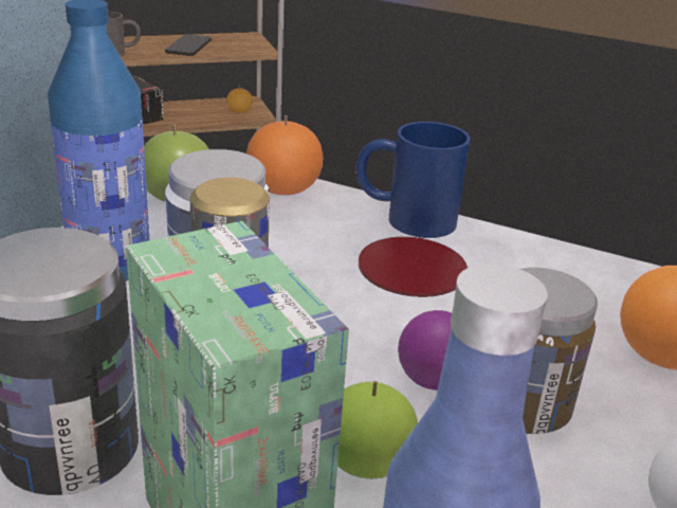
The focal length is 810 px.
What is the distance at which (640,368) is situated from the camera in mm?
624

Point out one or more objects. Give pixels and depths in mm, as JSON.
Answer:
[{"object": "coaster", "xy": [412, 266], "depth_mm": 726}, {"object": "box", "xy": [234, 375], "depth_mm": 324}, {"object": "bottle", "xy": [98, 134], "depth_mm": 611}, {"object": "jar", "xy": [55, 358], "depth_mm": 424}]

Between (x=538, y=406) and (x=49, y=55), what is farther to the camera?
(x=49, y=55)

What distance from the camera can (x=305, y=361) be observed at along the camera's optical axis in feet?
1.120

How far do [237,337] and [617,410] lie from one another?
1.151 ft

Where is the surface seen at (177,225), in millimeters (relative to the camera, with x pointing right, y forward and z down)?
(-124, 622, -21)

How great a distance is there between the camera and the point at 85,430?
45.5 centimetres

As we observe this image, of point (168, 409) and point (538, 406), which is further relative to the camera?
point (538, 406)

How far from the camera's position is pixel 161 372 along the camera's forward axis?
386mm

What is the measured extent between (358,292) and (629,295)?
216 mm

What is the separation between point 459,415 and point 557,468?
0.272m

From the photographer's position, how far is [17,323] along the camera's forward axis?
41.5 centimetres

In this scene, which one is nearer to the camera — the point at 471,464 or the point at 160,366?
the point at 471,464

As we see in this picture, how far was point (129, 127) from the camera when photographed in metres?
0.625

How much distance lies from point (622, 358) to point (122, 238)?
40.9 cm

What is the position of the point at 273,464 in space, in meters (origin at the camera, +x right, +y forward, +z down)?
(-0.029, 0.362, 0.093)

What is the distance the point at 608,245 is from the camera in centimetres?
257.8

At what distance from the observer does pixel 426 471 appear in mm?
298
